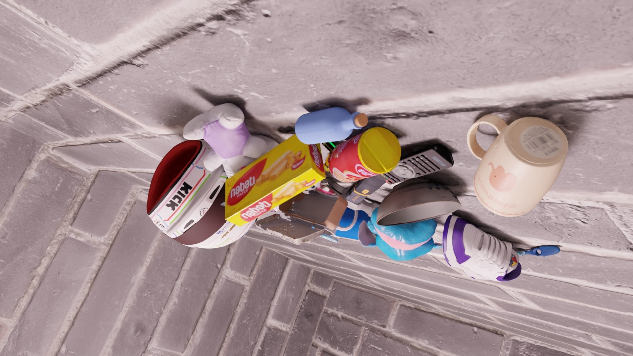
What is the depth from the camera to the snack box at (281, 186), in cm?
78.9
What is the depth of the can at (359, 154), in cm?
69.5
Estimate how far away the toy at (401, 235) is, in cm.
96.3
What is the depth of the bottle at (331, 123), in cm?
64.5
